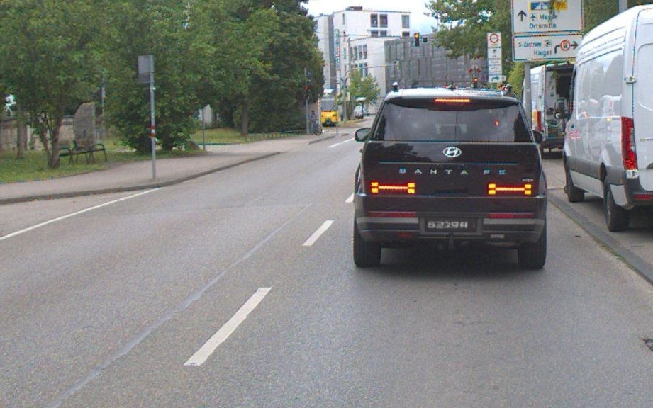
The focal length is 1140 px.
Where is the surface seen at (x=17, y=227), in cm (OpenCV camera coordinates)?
(-472, 32, 1841)

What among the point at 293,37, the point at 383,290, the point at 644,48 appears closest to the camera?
the point at 383,290

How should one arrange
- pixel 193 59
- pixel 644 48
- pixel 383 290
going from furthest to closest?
pixel 193 59, pixel 644 48, pixel 383 290

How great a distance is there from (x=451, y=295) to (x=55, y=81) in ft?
78.1

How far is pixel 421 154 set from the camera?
10216 mm

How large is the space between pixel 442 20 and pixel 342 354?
64.0 meters

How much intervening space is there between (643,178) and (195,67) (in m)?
31.2

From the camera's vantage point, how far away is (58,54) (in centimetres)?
3054

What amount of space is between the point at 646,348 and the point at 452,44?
65908 millimetres

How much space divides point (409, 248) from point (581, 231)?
4308 mm

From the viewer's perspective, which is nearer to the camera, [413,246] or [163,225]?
[413,246]

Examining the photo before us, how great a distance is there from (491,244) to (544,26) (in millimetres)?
21755

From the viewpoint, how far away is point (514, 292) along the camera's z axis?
982cm

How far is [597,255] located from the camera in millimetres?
12212

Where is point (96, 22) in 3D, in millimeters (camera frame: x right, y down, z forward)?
(-6221, -4722, 31827)

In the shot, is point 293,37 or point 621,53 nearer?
point 621,53

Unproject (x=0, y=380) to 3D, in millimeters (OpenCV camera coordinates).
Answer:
(-1855, 960, 6947)

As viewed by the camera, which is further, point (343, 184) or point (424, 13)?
point (424, 13)

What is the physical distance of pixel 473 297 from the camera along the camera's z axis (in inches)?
375

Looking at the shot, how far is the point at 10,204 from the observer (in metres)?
23.6

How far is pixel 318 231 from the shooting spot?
14.4 m

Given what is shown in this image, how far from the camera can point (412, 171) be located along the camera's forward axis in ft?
34.1

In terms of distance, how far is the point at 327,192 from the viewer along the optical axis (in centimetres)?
2173
